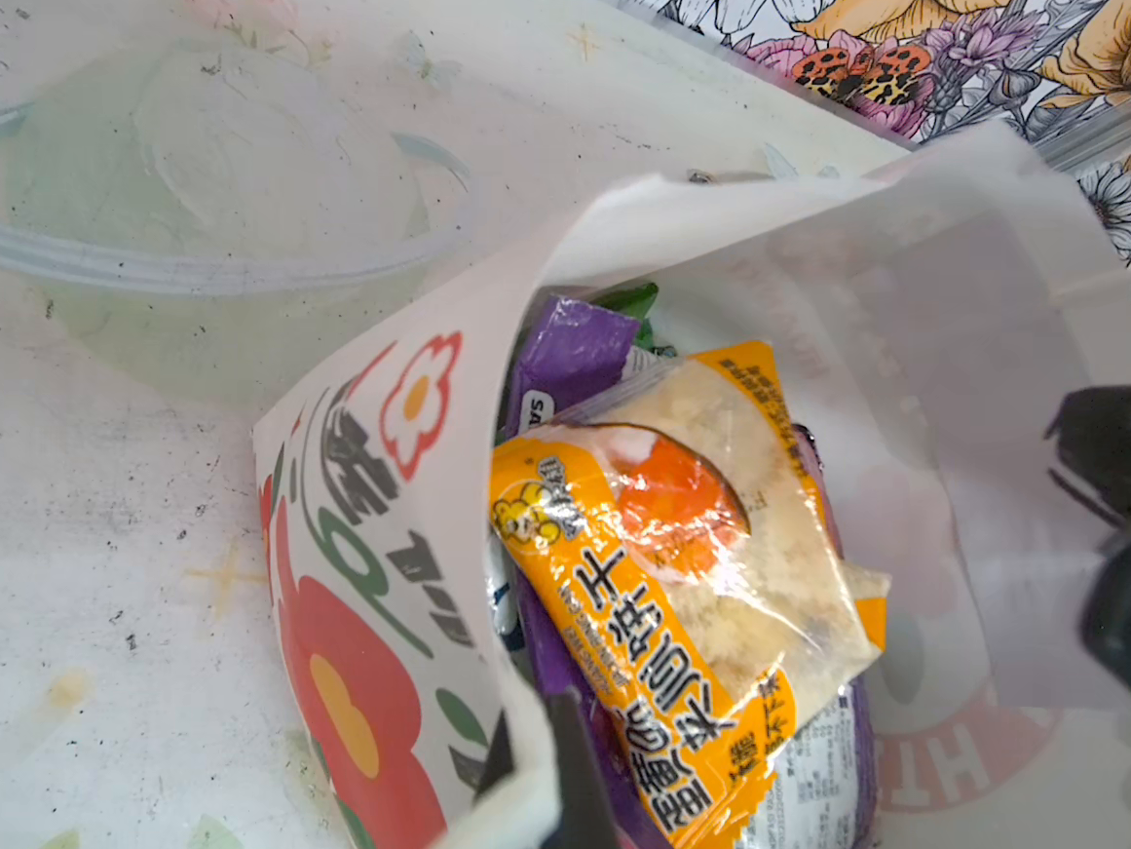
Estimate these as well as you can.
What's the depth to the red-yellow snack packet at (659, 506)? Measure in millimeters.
Around 127 mm.
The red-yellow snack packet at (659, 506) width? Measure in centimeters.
Somewhere near 5.7 cm.
